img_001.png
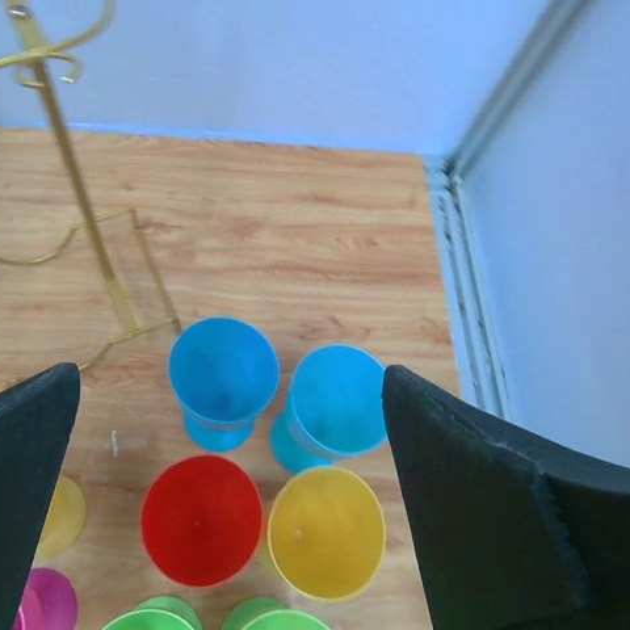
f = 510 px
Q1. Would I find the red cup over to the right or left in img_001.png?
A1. Left

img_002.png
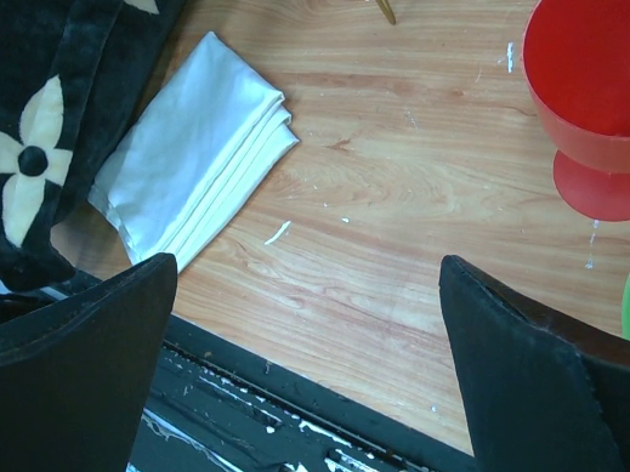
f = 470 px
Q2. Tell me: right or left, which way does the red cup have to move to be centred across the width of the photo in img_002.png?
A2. Left

